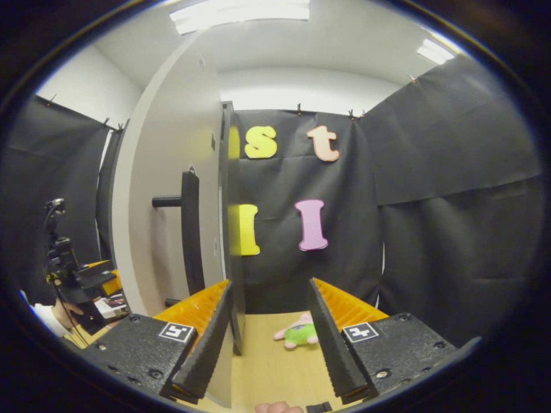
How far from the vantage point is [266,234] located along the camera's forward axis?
2.878 ft

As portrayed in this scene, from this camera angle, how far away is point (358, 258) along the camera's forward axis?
829 millimetres

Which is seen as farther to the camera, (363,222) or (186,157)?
(363,222)

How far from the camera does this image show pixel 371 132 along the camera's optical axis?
821mm

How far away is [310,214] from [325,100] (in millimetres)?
814

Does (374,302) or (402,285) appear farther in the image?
(374,302)

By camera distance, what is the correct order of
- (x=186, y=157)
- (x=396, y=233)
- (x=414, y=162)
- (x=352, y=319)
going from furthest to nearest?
(x=396, y=233) > (x=414, y=162) > (x=186, y=157) > (x=352, y=319)

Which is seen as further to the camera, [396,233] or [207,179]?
[396,233]

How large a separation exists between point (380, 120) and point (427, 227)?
2.059 feet

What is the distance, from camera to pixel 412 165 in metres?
0.617

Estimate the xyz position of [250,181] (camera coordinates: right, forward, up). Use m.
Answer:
(-0.125, 0.906, 0.142)

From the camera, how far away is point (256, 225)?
0.887 meters

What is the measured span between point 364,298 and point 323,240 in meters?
0.465

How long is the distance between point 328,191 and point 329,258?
37.6 centimetres

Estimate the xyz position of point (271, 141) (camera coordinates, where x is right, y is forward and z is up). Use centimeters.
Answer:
(-2.1, 93.4, 39.5)

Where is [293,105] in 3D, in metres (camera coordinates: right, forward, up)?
(0.111, 0.959, 0.700)

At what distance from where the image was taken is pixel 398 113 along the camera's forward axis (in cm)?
61.4

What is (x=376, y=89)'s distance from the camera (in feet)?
2.998

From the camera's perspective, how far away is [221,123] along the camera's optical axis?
1.401 ft

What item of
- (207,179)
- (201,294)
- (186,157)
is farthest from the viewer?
(207,179)

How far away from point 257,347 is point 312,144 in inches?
42.48

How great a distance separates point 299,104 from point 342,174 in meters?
0.553

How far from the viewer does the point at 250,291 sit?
0.831m
